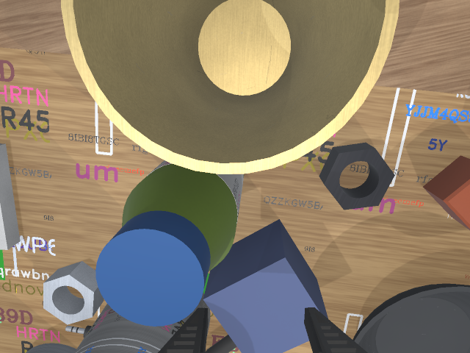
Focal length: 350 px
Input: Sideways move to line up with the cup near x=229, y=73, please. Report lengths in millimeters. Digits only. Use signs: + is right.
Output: -11
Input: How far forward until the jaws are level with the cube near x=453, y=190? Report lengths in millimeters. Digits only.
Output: 47
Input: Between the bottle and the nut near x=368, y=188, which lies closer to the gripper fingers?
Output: bottle
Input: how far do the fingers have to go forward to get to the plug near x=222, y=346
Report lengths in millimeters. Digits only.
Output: 71
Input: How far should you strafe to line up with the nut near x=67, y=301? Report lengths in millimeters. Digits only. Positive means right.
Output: -119
